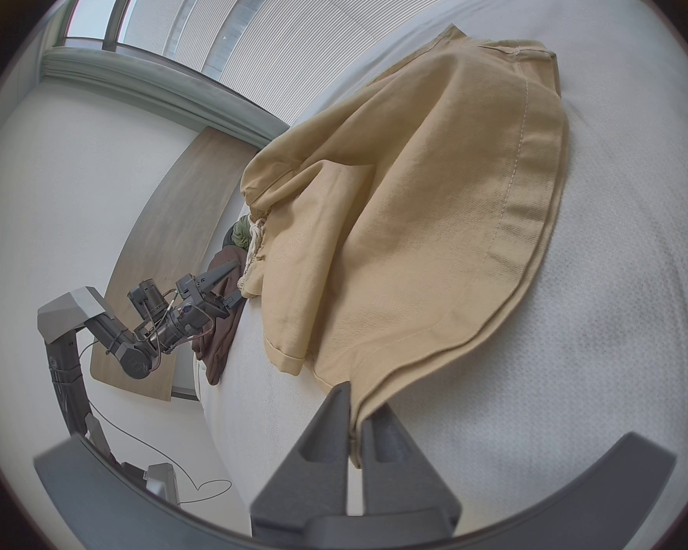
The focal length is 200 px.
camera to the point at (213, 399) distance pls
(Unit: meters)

~0.378 m

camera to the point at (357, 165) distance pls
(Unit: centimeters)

~15.4 cm

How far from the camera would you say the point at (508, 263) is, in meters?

~0.068 m

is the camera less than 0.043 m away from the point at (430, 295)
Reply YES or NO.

NO

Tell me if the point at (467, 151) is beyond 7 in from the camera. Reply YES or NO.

NO

